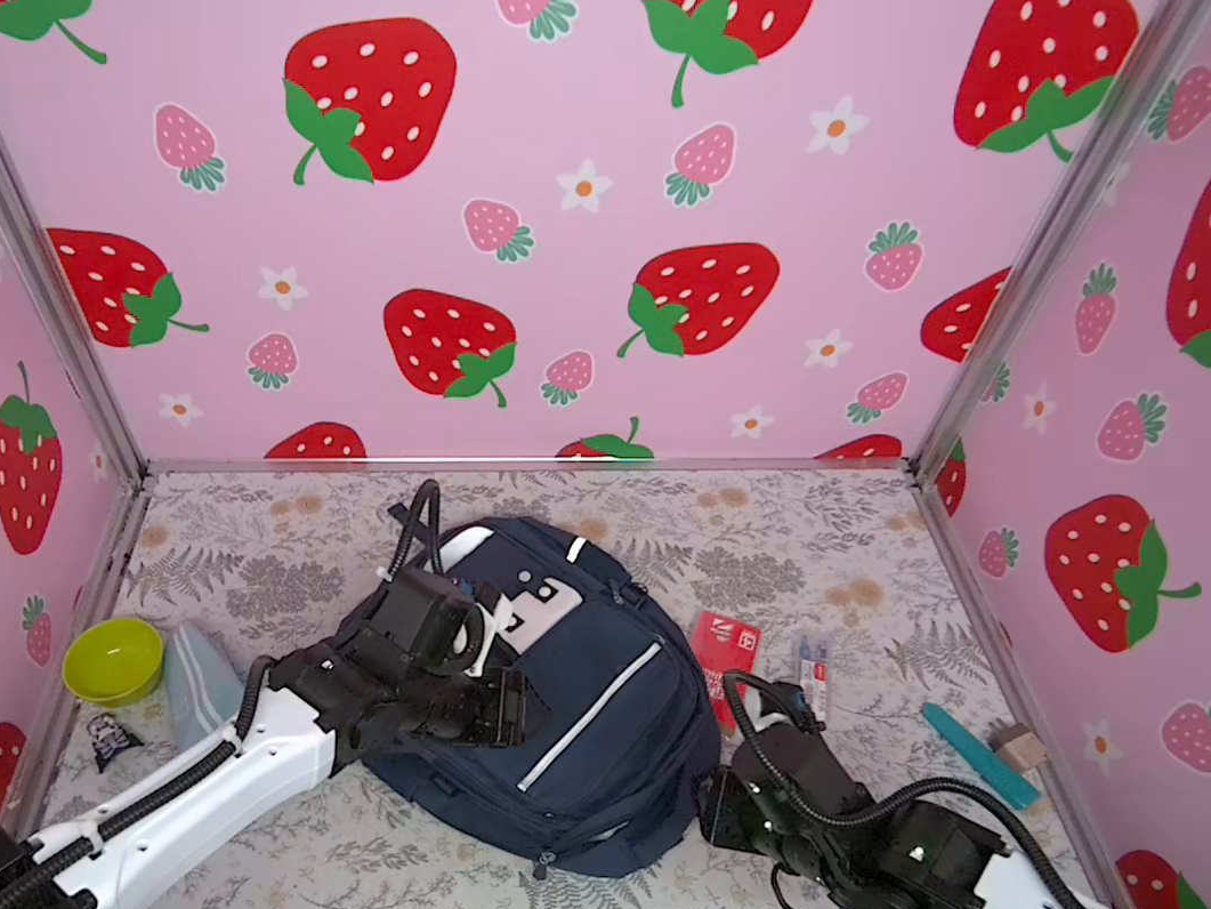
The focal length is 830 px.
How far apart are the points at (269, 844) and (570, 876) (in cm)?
31.9
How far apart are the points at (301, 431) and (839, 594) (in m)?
0.791
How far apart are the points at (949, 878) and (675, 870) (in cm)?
36.8
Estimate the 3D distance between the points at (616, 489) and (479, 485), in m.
0.201
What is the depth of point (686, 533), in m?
1.168
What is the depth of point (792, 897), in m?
0.850
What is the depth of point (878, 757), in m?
0.947
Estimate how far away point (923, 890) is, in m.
0.534
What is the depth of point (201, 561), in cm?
113.6
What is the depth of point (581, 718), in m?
0.894
